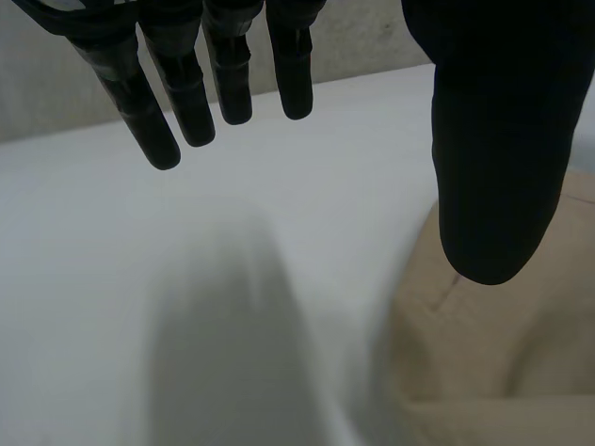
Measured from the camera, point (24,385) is 20.3 cm away.
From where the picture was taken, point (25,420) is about 18.5 cm away.
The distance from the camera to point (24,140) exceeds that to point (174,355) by 39.3 cm.
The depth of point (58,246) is 32.1 cm.
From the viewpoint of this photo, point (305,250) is 28.4 cm away.
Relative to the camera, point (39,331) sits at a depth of 23.8 cm.
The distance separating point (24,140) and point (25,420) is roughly 58.0 cm.
